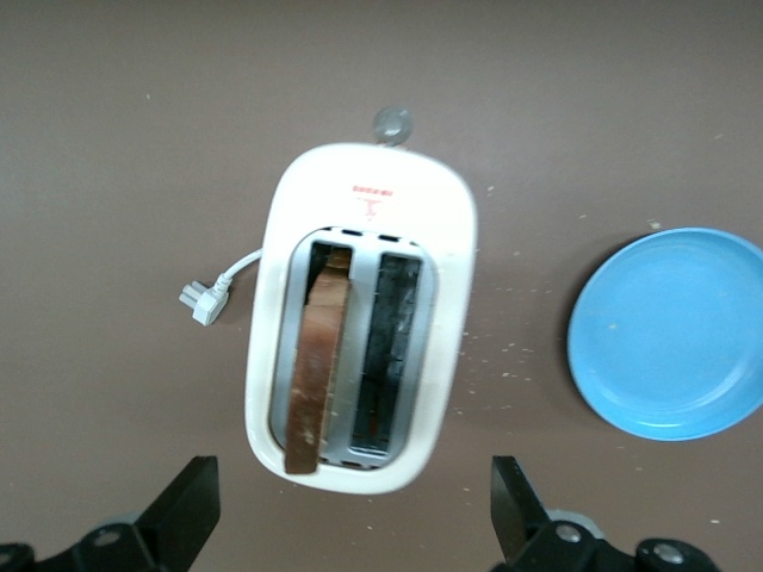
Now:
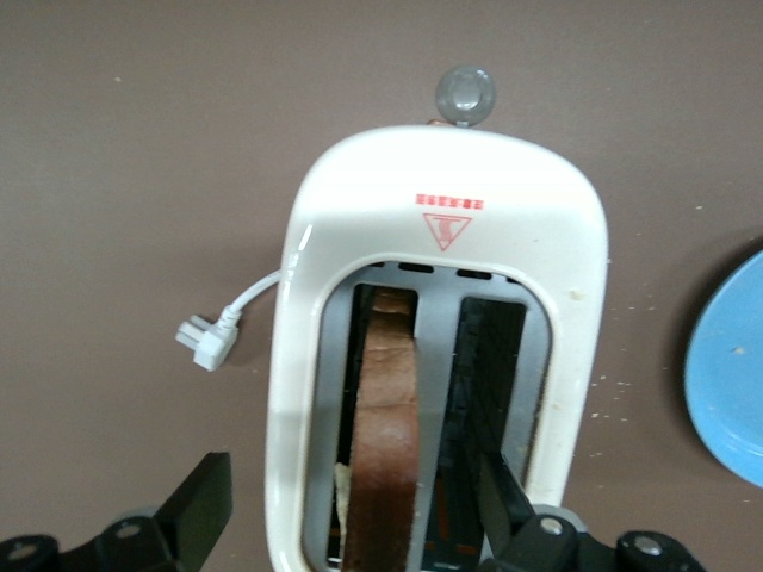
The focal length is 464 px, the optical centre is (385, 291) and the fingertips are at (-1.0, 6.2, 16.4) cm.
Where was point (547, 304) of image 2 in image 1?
[433, 259]
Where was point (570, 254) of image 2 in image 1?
[448, 227]
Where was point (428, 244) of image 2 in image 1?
[359, 217]
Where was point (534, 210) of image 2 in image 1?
[425, 199]
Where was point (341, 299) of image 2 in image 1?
[303, 251]
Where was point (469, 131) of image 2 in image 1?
[391, 149]
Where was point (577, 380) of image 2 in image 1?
[453, 310]
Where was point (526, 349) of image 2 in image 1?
[420, 290]
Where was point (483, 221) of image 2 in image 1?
[393, 204]
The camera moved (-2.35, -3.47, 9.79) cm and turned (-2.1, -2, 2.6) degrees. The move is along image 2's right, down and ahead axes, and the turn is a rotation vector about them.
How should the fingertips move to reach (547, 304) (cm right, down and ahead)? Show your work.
In image 1: (433, 259)
Lens distortion: small
With the camera's turn undone = (433, 259) rotated by (2.1, 2, -2.6) degrees = (448, 239)
Disparity in x = 448 - 547 = -99 px
Pixels from centre = 448 - 385 = 63 px
Depth = (focal length * move right - pixels from centre * move ahead) / disparity = (464 * (-2.35) - 63 * 9.79) / (-99) = (-1090.4 - 616.77) / (-99) = -1707.17 / (-99) = 17.2 cm
Right of the camera = (x - centre x) * depth / focal length = (547 - 385) * 17.2 / 464 = 6.0 cm
Down from the camera = (y - centre y) * depth / focal length = (304 - 291) * 17.2 / 464 = 0.5 cm
From the fingertips = (right, down, depth) - fingertips = (6.0, 0.5, 17.2) - (-1.0, 6.2, 16.4) = (7.0, -5.7, 0.8) cm
Is that point where the fingertips would close? no
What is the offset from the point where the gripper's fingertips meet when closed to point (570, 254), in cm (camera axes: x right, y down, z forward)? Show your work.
In image 1: (448, 227)
Lens distortion: small
With the camera's turn undone = (448, 227) rotated by (2.1, 2, -2.6) degrees = (462, 206)
Disparity in x = 462 - 570 = -108 px
Pixels from centre = 462 - 385 = 77 px
Depth = (focal length * move right - pixels from centre * move ahead) / disparity = (464 * (-2.35) - 77 * 9.79) / (-108) = (-1090.4 - 753.83) / (-108) = -1844.23 / (-108) = 17.1 cm
Right of the camera = (x - centre x) * depth / focal length = (570 - 385) * 17.1 / 464 = 6.8 cm
Down from the camera = (y - centre y) * depth / focal length = (254 - 291) * 17.1 / 464 = -1.4 cm
From the fingertips = (right, down, depth) - fingertips = (6.8, -1.4, 17.1) - (-1.0, 6.2, 16.4) = (7.8, -7.6, 0.7) cm
Is that point where the fingertips would close? no
